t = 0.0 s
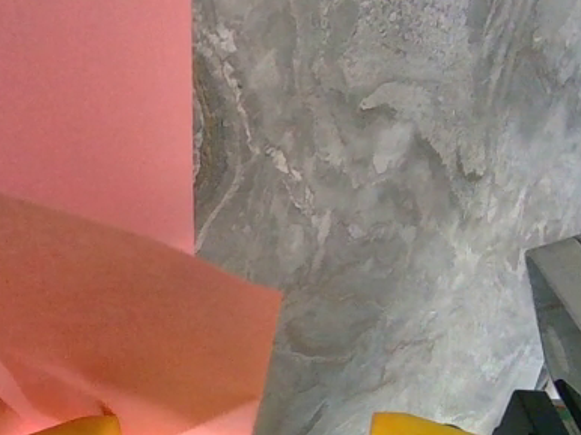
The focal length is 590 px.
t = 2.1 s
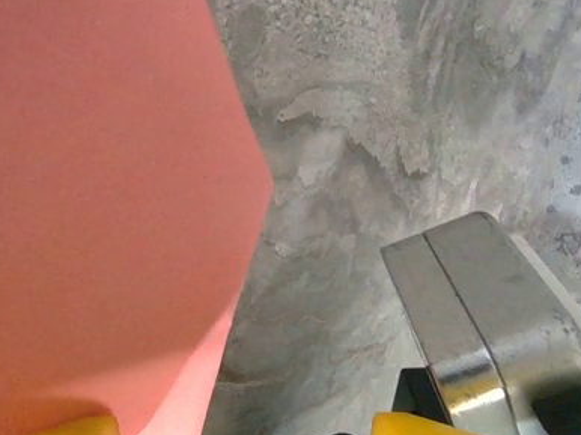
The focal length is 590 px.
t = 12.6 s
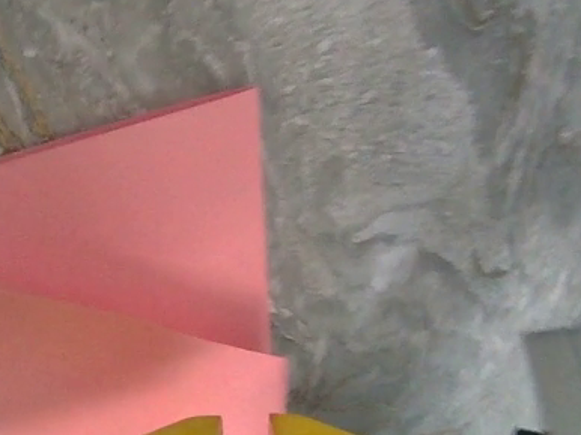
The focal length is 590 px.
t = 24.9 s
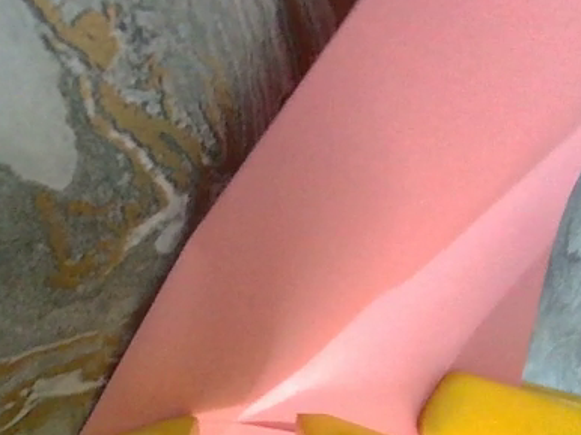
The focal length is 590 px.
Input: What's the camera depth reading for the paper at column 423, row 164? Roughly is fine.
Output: 10cm.
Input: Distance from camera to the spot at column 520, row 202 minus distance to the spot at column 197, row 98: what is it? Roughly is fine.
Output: 8cm.
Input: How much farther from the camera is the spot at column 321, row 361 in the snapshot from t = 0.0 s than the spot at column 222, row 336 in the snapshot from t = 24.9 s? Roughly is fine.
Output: 10cm.
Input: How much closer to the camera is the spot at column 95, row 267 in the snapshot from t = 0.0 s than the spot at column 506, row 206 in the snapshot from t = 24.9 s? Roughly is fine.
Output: 5cm.
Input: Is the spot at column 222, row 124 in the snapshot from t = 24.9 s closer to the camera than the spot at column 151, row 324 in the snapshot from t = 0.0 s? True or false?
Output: True.
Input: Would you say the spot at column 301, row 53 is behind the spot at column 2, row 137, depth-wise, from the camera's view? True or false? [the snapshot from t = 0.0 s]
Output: True.
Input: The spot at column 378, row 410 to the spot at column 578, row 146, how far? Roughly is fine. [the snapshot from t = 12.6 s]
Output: 16cm.
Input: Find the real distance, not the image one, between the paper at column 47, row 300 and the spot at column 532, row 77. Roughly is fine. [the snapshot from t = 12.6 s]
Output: 19cm.
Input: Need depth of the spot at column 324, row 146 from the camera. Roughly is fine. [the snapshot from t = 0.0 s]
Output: 15cm.
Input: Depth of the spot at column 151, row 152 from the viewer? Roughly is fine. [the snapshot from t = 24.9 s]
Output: 6cm.
